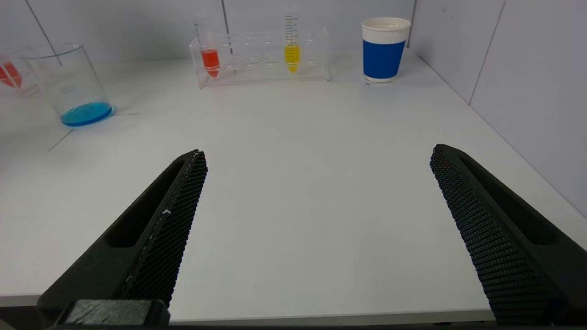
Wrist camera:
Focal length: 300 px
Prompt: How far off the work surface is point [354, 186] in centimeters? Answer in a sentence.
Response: It's 0.0 centimetres up.

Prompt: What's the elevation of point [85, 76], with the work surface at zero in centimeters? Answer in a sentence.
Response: Its height is 6.8 centimetres.

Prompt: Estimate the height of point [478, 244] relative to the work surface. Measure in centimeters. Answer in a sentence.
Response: It's 14.0 centimetres up.

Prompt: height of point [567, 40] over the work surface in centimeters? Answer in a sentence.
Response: It's 12.4 centimetres up.

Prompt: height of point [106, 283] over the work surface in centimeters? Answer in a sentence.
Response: It's 15.8 centimetres up.

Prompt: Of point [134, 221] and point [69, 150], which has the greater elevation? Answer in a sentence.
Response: Point [134, 221] is higher.

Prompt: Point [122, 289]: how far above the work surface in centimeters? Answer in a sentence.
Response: Its height is 15.6 centimetres.

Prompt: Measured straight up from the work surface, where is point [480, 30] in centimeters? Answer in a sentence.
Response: Its height is 9.6 centimetres.

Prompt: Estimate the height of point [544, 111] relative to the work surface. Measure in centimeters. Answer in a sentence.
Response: It's 5.7 centimetres up.

